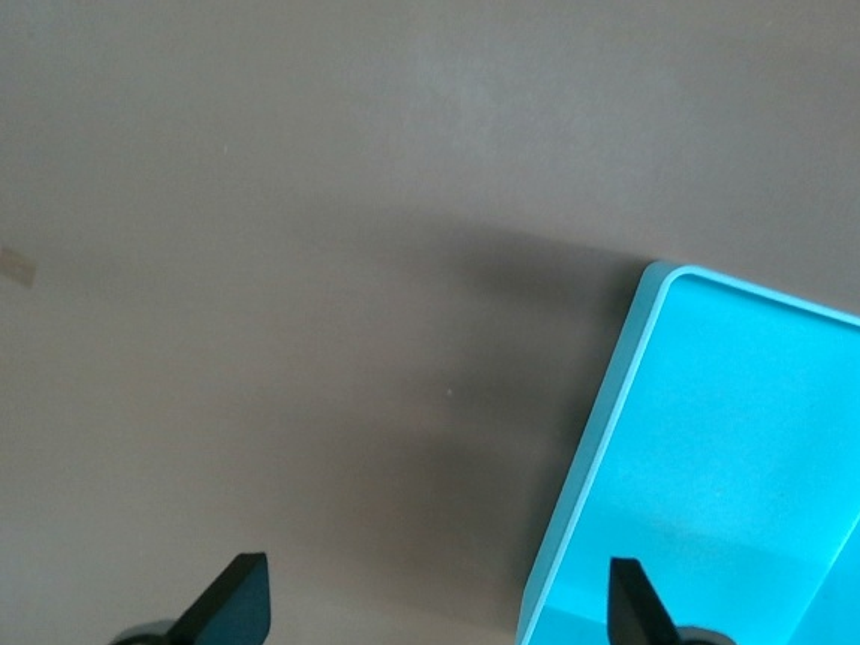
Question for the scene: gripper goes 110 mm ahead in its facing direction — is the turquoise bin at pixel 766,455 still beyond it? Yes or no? yes
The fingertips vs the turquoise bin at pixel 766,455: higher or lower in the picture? lower
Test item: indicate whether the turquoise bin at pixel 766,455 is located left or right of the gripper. right
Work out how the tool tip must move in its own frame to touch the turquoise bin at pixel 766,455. 224 mm to the right, 40 mm down, 258 mm forward
